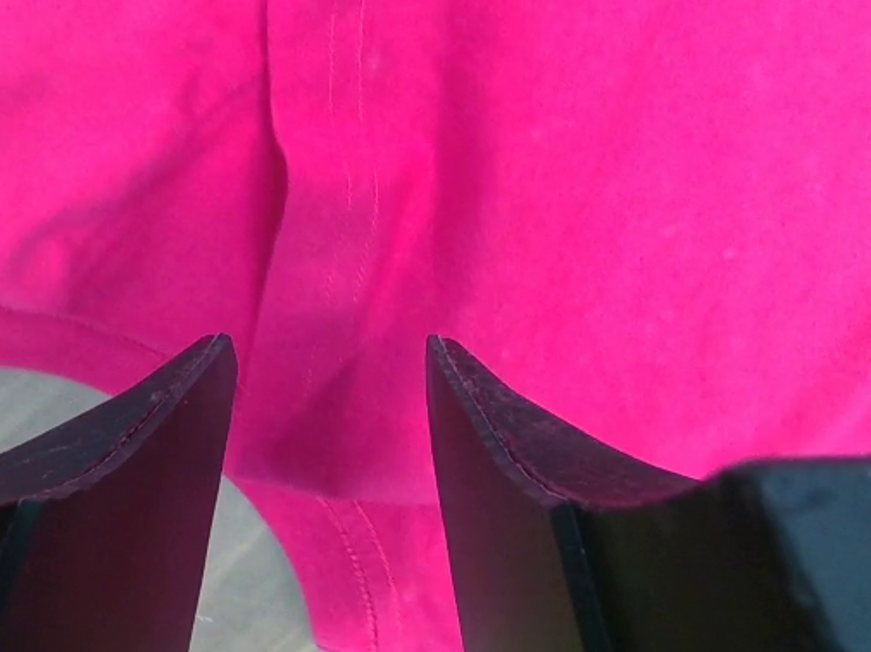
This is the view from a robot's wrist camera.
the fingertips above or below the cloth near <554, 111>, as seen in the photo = below
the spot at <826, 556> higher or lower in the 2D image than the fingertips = lower
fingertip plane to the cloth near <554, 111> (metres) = 0.046
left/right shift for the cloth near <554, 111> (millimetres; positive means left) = -52
